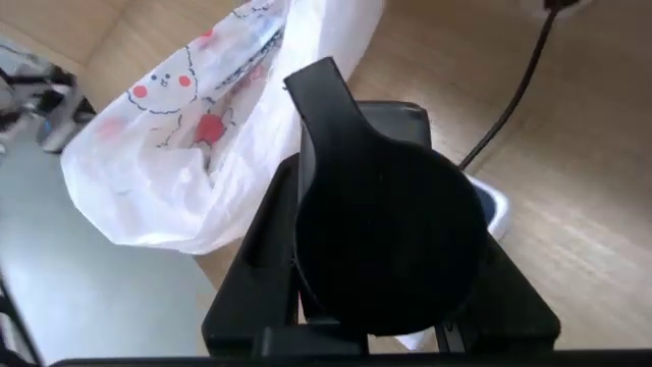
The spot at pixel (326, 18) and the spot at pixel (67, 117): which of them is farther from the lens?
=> The spot at pixel (67, 117)
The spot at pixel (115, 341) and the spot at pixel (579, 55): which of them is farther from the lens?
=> The spot at pixel (115, 341)
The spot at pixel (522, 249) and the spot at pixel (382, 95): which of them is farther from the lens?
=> The spot at pixel (382, 95)
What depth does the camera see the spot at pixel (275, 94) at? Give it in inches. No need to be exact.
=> 10 in
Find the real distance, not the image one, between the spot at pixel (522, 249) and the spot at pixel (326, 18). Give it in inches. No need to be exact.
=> 9 in
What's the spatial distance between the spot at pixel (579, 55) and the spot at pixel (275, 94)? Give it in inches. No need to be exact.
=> 9 in
